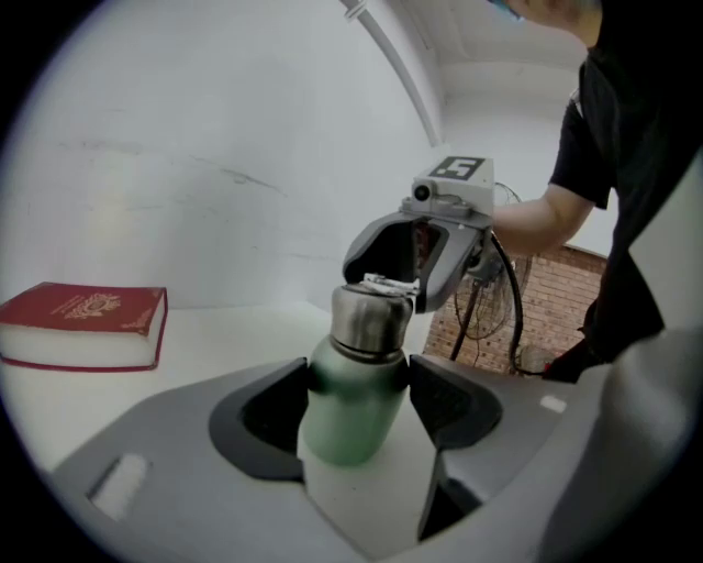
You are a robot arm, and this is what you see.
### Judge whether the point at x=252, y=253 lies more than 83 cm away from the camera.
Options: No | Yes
No

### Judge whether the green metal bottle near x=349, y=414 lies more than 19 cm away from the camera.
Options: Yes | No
No

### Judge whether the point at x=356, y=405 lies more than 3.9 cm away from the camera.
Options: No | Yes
Yes

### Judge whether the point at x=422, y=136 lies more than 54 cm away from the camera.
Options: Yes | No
Yes

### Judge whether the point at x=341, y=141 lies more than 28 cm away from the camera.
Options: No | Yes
Yes

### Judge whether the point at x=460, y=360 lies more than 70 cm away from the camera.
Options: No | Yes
Yes

